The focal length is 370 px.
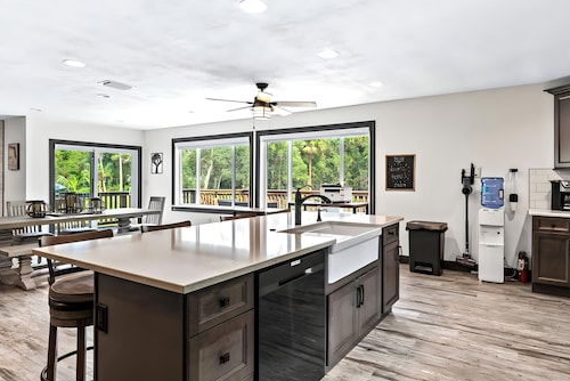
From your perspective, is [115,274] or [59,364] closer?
[115,274]

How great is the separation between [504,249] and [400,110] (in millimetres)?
2462

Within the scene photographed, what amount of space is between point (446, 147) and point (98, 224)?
23.8 ft

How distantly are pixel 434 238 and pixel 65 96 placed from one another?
563 cm

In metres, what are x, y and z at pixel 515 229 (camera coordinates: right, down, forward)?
(3.04, 0.52, 4.73)

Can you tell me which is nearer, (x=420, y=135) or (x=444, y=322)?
(x=444, y=322)

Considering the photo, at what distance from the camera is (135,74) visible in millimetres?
4390

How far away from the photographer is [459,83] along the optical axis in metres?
4.63

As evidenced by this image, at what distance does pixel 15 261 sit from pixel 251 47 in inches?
207

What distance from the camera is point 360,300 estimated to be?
9.07 ft

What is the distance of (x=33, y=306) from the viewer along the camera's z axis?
4.03 metres

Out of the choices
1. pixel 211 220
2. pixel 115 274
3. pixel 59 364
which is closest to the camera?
pixel 115 274

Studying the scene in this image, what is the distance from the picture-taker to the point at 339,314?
2.46 meters

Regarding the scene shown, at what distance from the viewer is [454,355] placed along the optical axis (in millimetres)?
2742

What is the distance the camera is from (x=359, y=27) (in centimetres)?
295

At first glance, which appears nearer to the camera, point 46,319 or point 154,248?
point 154,248

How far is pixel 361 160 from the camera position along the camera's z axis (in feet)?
20.8

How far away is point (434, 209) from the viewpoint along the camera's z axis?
5.37 metres

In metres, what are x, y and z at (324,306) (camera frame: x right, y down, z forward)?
(0.24, 0.70, 2.27)

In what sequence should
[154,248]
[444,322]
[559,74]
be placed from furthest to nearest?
[559,74] > [444,322] > [154,248]

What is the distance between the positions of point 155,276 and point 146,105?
17.4 feet

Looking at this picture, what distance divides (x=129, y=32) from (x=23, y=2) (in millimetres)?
719

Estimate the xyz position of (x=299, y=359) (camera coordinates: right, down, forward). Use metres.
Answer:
(0.08, 0.93, 2.05)
